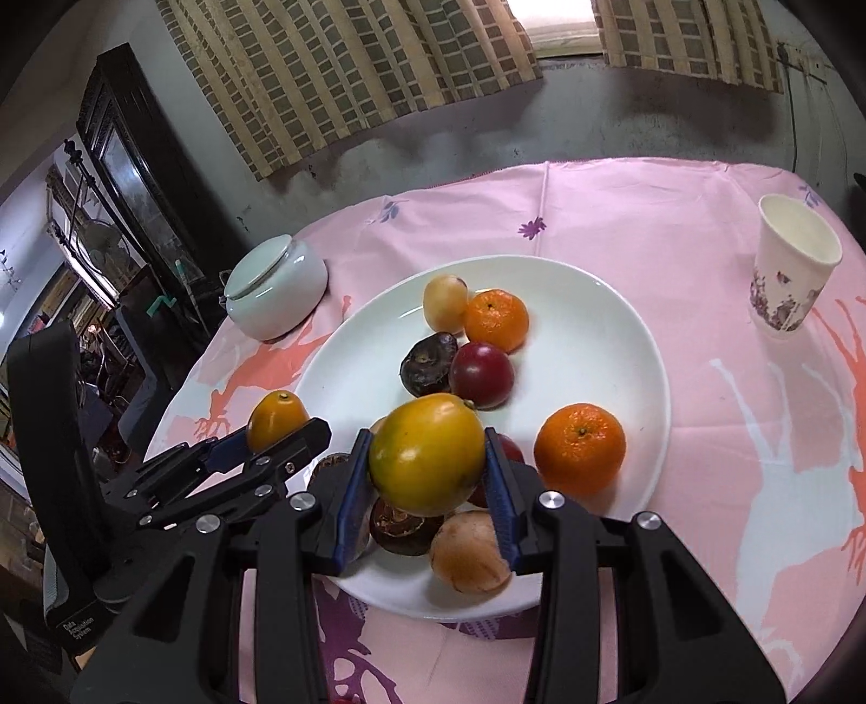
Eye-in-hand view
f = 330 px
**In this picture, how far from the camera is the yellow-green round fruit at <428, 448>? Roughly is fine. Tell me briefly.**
In camera coordinates, the yellow-green round fruit at <428, 448> has a depth of 10 centimetres.

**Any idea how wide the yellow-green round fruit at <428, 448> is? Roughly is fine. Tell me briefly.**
The width across the yellow-green round fruit at <428, 448> works out to 4 centimetres.

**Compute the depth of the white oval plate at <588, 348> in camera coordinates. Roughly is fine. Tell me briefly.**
Along the camera's viewing axis, the white oval plate at <588, 348> is 20 centimetres out.

